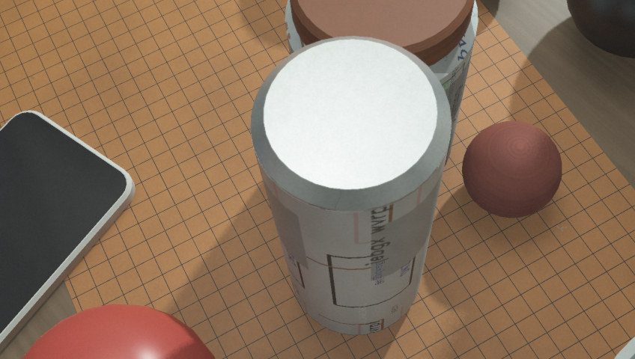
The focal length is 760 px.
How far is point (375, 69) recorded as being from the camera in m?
0.203

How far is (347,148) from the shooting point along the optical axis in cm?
19.4

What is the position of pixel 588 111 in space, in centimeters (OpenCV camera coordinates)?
(12.3, -3.1, 34.6)

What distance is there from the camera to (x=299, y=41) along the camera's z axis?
0.841 ft

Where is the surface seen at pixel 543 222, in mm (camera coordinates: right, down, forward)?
(96, 18, 324)

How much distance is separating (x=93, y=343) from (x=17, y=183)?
0.123m

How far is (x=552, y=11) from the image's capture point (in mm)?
371

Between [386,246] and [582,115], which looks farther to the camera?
[582,115]

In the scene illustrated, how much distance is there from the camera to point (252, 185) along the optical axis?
340 mm

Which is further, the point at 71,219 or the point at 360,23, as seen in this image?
the point at 71,219

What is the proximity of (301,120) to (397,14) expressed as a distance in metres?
0.061

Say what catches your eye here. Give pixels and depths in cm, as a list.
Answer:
- can (353,175): 19.0 cm

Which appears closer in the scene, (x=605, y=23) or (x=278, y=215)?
(x=278, y=215)

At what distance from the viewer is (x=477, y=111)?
1.146 ft

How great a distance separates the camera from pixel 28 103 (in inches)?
14.38

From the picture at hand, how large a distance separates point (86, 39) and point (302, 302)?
0.179 meters

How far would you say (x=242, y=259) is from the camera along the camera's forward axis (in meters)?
0.325

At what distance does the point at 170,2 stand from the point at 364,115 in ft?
0.723
